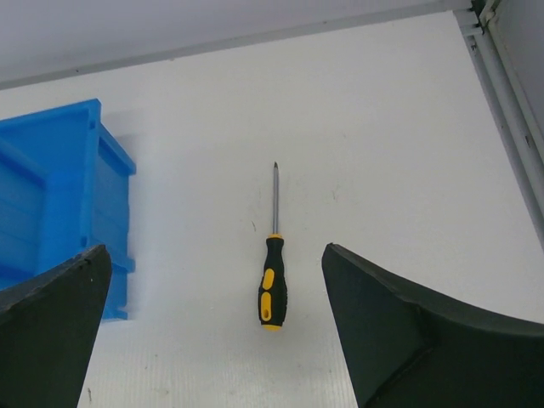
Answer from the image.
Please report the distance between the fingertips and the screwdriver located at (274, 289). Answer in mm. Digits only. 246
